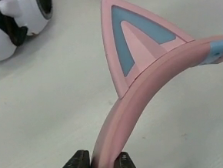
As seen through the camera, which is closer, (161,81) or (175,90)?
(161,81)

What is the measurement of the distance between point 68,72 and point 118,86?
0.294 meters

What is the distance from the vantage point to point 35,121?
1.329 ft

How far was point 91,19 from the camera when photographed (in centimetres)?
44.9

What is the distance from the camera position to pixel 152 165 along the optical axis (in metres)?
0.386

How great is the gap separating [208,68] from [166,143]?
12.2 centimetres

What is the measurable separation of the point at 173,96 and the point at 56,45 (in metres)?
0.179

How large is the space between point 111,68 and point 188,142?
0.287 meters

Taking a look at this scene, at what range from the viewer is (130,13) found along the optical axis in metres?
0.155

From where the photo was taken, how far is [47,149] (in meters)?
0.394

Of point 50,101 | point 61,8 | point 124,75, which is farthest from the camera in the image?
point 61,8

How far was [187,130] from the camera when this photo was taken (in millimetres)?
399

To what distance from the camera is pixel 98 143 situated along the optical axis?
0.131m

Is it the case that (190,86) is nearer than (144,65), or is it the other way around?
(144,65)

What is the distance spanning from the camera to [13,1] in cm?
35.6

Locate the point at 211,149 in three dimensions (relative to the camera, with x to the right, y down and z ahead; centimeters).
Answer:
(13.4, 8.7, 39.1)

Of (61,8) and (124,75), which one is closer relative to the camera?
(124,75)

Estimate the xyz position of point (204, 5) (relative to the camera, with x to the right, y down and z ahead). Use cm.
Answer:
(13.6, -11.2, 45.4)

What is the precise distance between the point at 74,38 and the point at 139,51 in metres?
0.303

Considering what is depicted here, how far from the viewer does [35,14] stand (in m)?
0.381

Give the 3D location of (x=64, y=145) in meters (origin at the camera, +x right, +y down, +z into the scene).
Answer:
(-0.062, 0.083, 0.395)

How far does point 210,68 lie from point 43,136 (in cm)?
24.9

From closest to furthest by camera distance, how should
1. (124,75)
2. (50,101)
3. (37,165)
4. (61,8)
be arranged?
(124,75)
(37,165)
(50,101)
(61,8)
